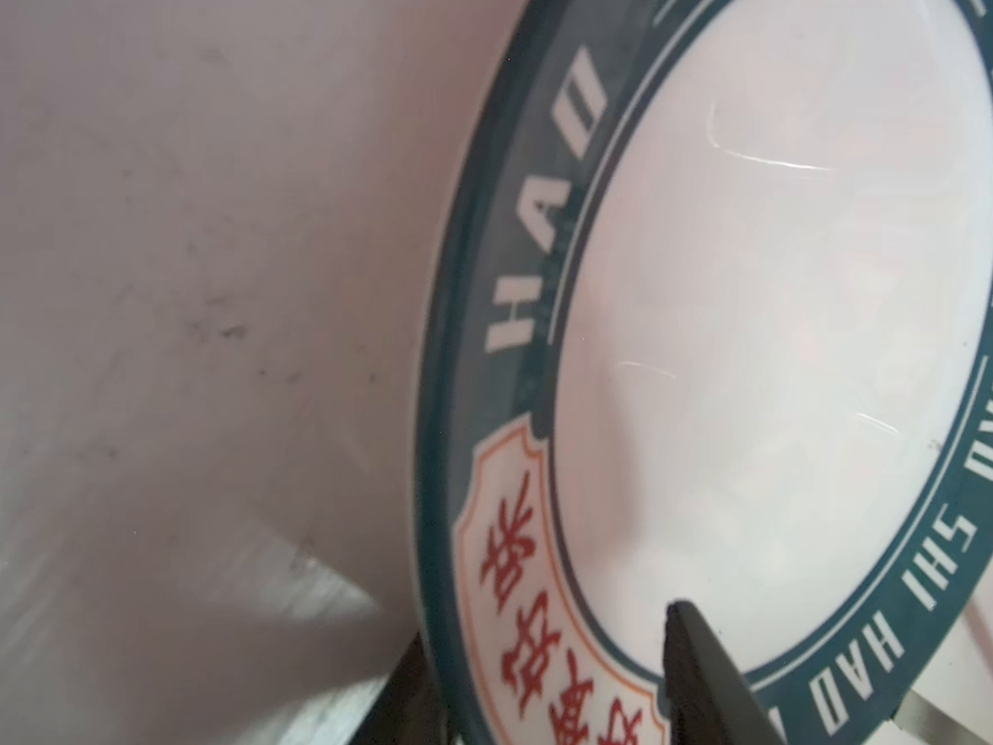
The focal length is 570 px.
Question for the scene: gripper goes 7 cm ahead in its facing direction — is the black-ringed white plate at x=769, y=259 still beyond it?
No
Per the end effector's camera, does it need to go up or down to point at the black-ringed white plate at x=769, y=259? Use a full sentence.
To be aimed dead at the black-ringed white plate at x=769, y=259, I should move in my camera view up.
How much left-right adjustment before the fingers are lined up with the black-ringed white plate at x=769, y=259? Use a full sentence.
The lateral move that lines the hand up with the black-ringed white plate at x=769, y=259 is 4.2 cm right.
